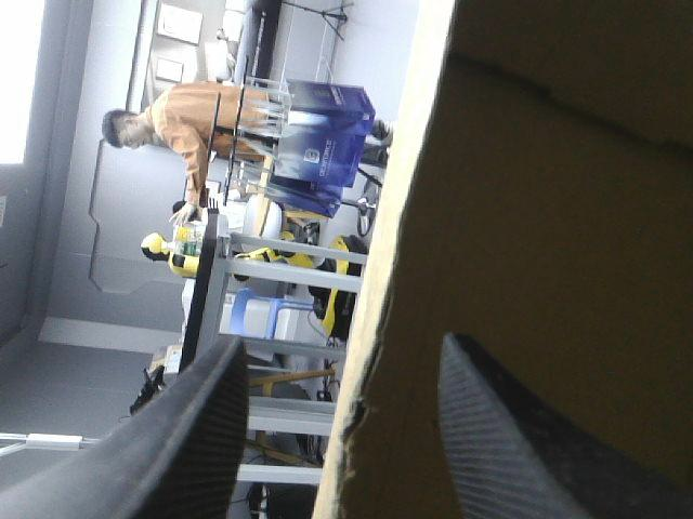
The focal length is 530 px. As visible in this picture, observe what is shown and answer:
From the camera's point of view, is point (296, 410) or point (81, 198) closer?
point (296, 410)

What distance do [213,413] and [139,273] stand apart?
5.36 meters

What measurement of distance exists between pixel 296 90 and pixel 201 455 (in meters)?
2.46

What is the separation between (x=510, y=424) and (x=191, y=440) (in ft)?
0.16

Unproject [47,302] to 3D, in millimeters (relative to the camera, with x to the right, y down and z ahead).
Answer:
(-2756, 647, 5047)

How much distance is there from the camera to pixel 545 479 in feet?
0.22

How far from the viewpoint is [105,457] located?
0.235 ft

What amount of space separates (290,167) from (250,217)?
69.59 inches

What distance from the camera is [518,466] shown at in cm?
7.4

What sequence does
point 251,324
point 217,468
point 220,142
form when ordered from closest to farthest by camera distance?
point 217,468
point 220,142
point 251,324

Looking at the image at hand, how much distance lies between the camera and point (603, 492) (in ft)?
0.21

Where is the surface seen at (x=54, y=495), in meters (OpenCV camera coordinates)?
(-0.033, 0.030, 0.062)

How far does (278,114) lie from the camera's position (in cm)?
245.2

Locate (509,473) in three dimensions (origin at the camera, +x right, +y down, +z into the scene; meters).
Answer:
(0.024, 0.035, 0.078)

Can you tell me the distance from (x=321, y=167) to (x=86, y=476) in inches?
97.37

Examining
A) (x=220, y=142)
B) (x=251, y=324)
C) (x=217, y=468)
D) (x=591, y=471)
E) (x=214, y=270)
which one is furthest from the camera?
(x=251, y=324)

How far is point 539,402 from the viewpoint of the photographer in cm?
8.8

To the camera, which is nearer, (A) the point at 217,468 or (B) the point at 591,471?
(B) the point at 591,471

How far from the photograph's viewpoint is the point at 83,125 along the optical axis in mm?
4774

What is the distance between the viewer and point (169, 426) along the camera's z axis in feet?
0.26

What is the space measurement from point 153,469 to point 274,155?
2.47 metres

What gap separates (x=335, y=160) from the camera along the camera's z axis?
2.51 m

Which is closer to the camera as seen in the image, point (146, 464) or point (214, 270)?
point (146, 464)
